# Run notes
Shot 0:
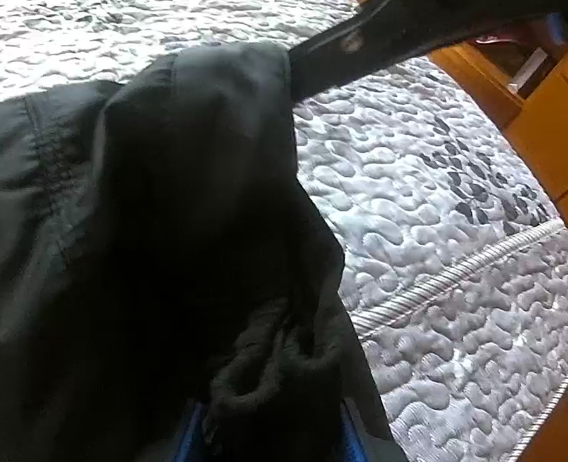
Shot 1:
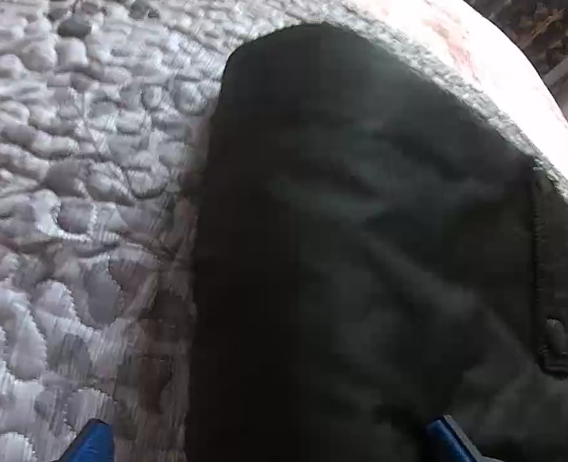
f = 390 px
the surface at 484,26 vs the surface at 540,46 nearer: surface at 484,26
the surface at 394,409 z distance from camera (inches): 3.8
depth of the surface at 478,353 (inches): 4.8
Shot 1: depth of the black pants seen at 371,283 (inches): 4.4
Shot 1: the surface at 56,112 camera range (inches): 6.8
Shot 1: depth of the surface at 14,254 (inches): 5.3
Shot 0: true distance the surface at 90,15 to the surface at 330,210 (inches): 13.1
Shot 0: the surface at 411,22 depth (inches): 3.2
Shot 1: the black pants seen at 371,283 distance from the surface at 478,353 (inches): 2.1
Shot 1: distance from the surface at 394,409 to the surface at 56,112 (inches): 8.0
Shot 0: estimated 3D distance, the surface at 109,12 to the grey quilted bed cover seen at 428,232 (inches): 15.4
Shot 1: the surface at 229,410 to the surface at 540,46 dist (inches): 143.7
